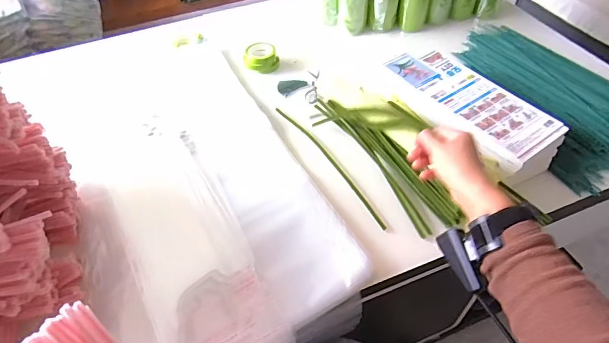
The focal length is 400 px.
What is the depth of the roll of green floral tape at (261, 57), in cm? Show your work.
Edge pixels: (243, 58), (279, 58)
Actual span ≈ 7.1 cm
Span in pixels = 279 − 243 = 36 px
Distance = focal length × actual span ÷ span in pixels = 400 × 7.1 ÷ 36 = 78.9 cm
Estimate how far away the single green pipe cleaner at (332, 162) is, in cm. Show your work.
Edge pixels: (278, 108), (387, 229)
Actual span ≈ 25.4 cm
Span in pixels = √((387 − 278)² + (229 − 108)²) = 163 px
Distance = focal length × actual span ÷ span in pixels = 400 × 25.4 ÷ 163 = 62.3 cm
